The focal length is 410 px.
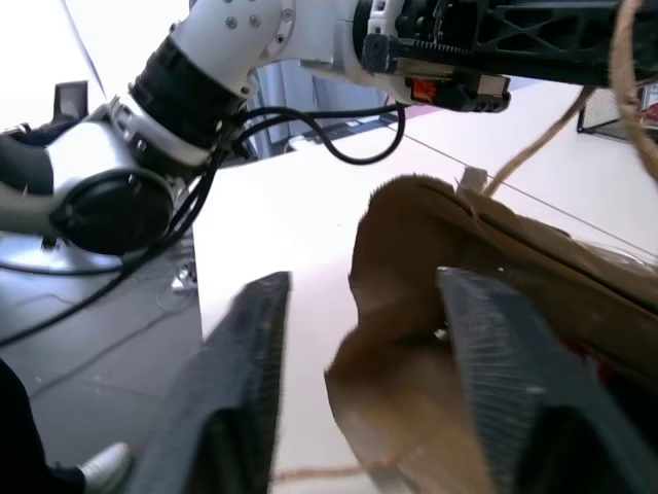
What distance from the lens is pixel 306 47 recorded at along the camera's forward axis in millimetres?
221

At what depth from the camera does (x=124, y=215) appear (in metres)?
0.240

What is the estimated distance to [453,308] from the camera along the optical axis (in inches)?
3.56

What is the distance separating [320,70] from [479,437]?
0.704 feet

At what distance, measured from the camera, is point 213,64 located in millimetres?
219

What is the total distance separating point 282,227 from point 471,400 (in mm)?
432

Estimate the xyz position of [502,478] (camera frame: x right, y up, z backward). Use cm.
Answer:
(3.1, -4.0, -6.9)

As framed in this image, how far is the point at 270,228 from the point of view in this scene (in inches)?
19.77

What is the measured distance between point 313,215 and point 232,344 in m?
0.447

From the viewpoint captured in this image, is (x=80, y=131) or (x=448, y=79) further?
(x=80, y=131)

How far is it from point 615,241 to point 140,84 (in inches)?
15.49

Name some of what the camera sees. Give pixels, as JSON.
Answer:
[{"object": "bag", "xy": [432, 310]}]

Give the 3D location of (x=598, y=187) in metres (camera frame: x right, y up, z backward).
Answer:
(0.294, 0.063, -0.429)

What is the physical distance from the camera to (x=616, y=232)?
36.2 cm

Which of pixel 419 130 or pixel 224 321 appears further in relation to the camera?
pixel 419 130

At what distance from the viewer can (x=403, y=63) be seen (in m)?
0.179

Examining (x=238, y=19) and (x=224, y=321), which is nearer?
(x=224, y=321)

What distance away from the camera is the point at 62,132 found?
252 mm
